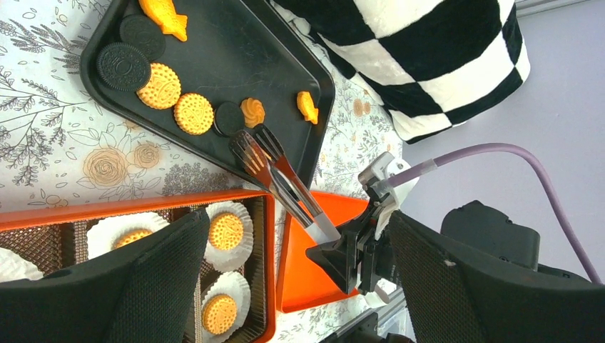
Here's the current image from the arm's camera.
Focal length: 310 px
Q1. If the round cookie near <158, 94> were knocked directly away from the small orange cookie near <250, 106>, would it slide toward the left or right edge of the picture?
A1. left

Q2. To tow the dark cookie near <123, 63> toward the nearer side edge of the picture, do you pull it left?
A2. yes

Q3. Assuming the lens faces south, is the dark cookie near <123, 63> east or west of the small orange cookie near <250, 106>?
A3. east

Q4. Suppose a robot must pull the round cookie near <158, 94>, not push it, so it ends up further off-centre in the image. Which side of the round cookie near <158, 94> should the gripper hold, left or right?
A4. left

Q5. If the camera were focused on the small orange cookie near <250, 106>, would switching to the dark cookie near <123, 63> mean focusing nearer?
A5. yes

